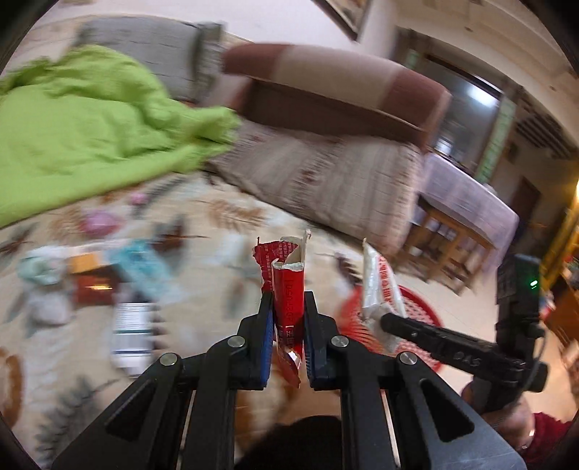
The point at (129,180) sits 43.8cm from the camera.
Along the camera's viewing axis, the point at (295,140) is 70.4cm out.
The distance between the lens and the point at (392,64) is 47.6cm.
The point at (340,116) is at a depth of 64.4cm.
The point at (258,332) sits 8.6cm from the camera.
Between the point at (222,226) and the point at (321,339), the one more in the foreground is the point at (321,339).
